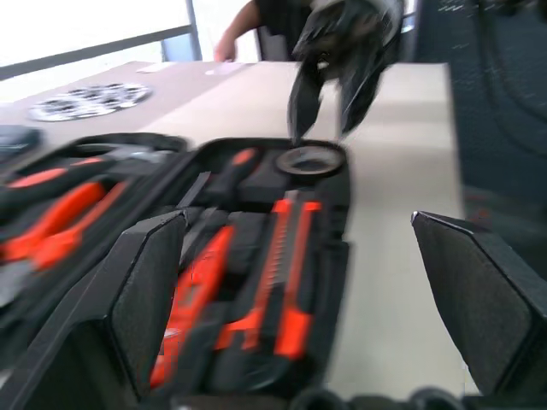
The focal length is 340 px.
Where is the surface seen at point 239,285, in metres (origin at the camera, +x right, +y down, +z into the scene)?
(-0.018, 0.044, 0.182)

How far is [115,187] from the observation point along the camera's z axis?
0.255 meters

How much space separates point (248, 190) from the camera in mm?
252

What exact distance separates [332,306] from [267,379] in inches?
1.95

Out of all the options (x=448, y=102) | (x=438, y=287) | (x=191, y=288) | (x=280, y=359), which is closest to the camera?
(x=438, y=287)

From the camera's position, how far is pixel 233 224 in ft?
0.714

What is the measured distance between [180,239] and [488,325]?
0.256 feet

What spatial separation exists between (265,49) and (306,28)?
2.806 feet

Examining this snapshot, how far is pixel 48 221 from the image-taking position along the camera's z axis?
0.718 ft

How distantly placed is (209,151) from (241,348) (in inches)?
8.25

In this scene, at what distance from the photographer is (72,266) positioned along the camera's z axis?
0.183 m

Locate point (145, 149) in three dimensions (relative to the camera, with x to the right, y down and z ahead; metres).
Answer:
(-0.121, -0.053, 0.320)

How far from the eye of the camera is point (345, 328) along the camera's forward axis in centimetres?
16.4

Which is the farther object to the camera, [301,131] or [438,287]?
[301,131]

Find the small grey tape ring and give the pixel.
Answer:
[311,159]

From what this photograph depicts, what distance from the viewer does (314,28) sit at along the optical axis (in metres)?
0.223

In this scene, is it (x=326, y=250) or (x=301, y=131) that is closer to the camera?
(x=326, y=250)

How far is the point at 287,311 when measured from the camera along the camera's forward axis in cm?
15.3
